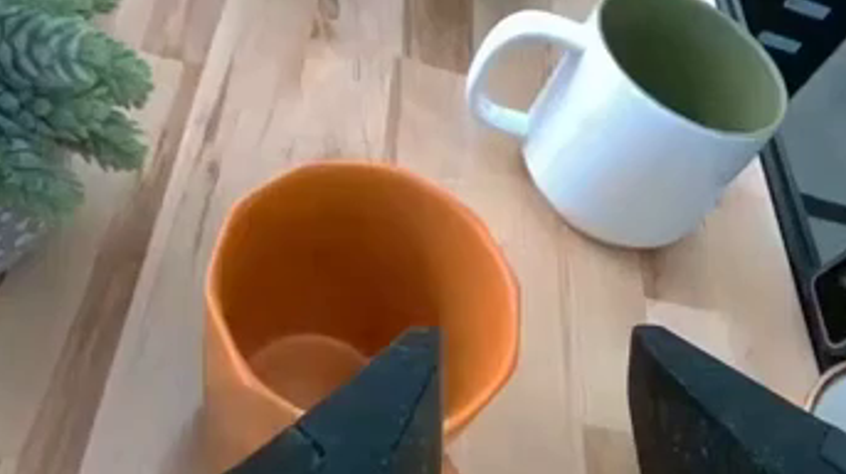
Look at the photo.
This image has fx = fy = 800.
<question>Someone told to hand over the left one of the orange mug at (356, 257) and the white mug at (647, 127), as seen in this photo, gives the orange mug at (356, 257). Was that wrong?</question>
<answer>no</answer>
<question>Cropping slivers off the image's upper edge, which object is lost sooner, the orange mug at (356, 257) or the white mug at (647, 127)?</question>
<answer>the white mug</answer>
<question>Compared with the orange mug at (356, 257), does the white mug at (647, 127) have more room between it and the photo's top edge?</question>
<answer>no</answer>
